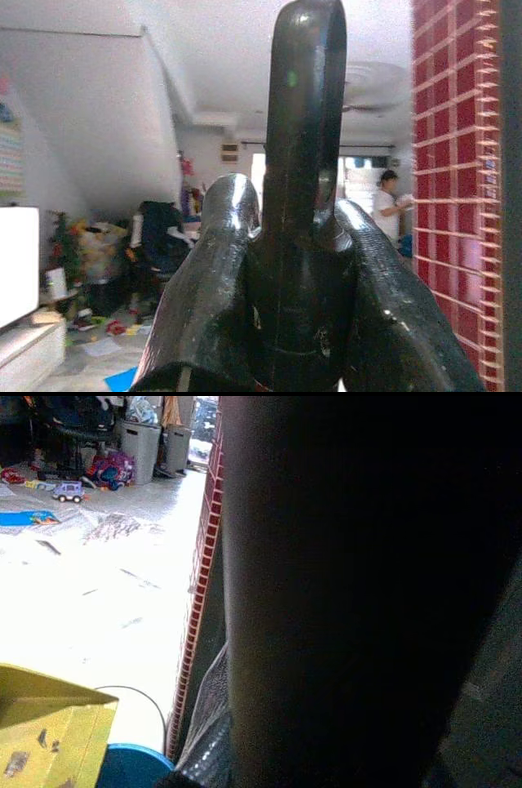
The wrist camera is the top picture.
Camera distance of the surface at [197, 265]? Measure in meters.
0.060 meters.
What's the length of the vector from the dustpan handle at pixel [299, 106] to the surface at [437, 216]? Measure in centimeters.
55.0 centimeters.
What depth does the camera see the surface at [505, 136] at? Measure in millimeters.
445 millimeters.
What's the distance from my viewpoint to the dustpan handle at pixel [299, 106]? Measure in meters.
0.057 meters.
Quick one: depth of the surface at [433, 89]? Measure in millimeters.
550 millimeters.
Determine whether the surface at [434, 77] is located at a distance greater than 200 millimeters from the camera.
Yes.
